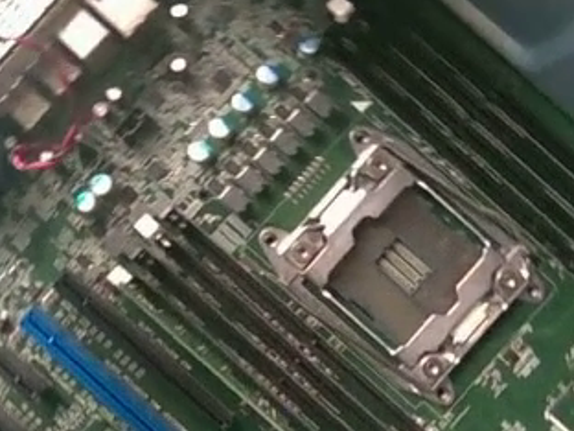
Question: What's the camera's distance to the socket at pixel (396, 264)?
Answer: about 29.9 centimetres

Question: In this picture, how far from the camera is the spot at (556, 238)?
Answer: about 29.8 centimetres

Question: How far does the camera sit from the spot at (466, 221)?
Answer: about 29.4 centimetres

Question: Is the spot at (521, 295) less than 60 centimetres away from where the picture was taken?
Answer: yes

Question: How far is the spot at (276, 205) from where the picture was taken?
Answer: about 29.9 centimetres

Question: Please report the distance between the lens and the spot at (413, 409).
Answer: about 29.8 centimetres

